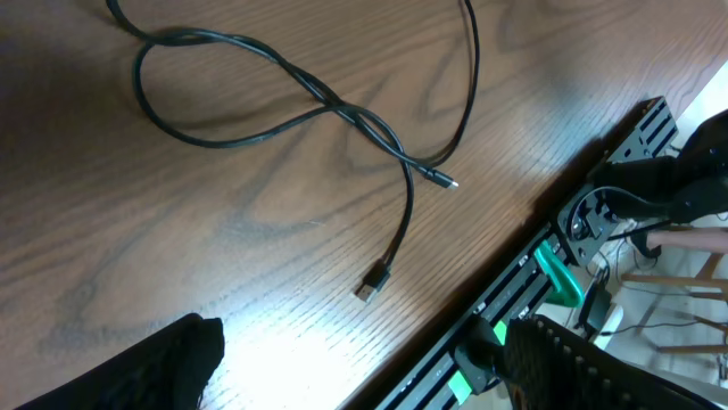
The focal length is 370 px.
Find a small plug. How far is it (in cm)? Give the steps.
Pixel: (378, 275)
Edge pixels: (360, 299), (386, 266)
Apparent size = √((386 − 360)² + (299 − 266)²) = 42 px
Real size ≈ 3.5 cm
Distance = focal length × real size ÷ apparent size = 370 × 3.5 ÷ 42 = 30.8 cm
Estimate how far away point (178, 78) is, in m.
0.253
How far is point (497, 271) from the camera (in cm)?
35.5
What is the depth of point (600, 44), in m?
0.482
